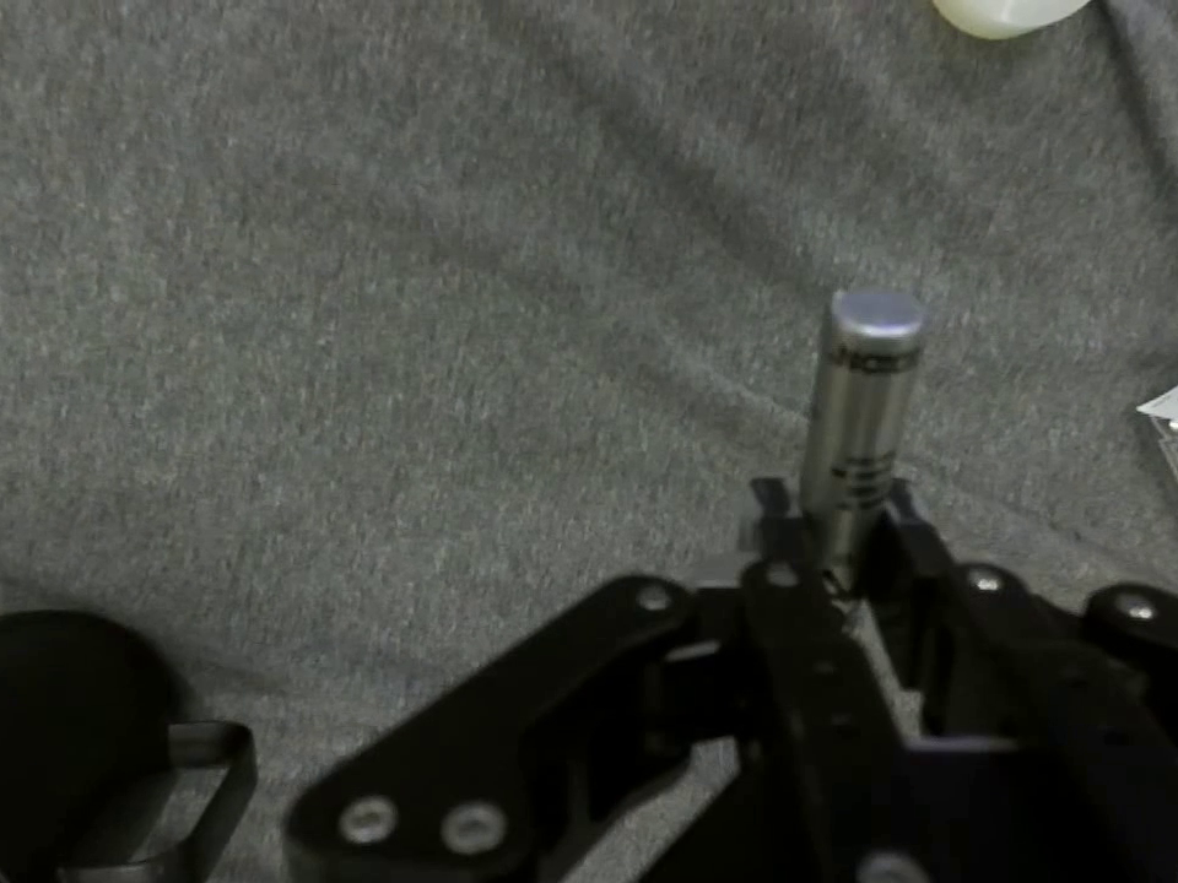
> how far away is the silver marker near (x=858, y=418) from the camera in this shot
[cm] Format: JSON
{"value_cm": 14.3}
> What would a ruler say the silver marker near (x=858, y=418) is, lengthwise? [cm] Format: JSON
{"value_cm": 4.7}
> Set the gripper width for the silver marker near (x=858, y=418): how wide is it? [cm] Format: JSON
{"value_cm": 1.5}
